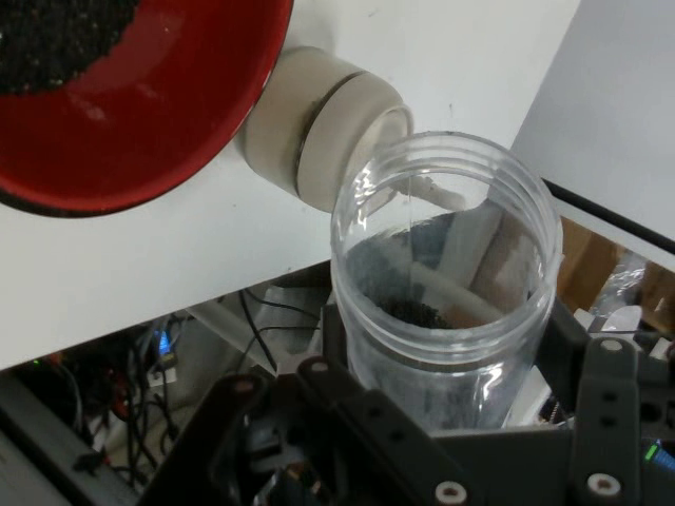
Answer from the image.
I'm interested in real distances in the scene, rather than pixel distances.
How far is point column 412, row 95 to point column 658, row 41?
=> ~66.3 cm
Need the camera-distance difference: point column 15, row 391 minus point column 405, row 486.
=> 54.6 cm farther.
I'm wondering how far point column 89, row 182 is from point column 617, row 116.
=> Estimated: 103.5 cm.
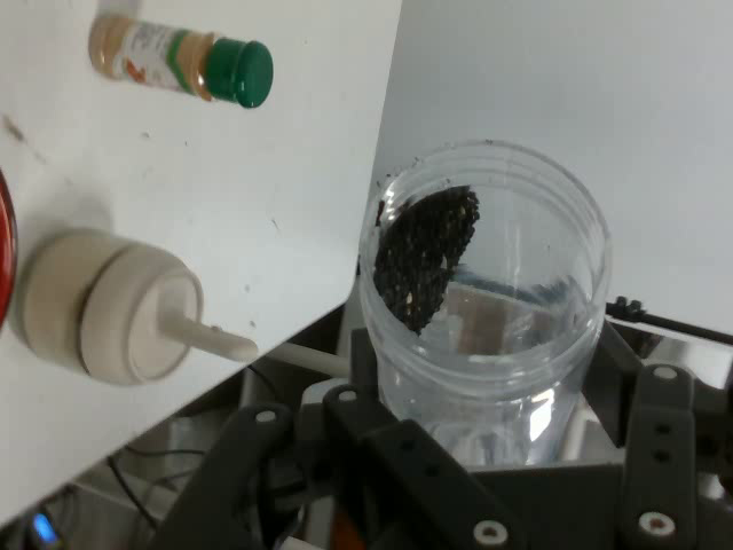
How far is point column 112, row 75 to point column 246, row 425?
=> ~32.3 cm
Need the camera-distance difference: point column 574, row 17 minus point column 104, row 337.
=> 64.6 cm farther.
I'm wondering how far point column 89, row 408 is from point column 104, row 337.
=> Estimated: 13.6 cm.
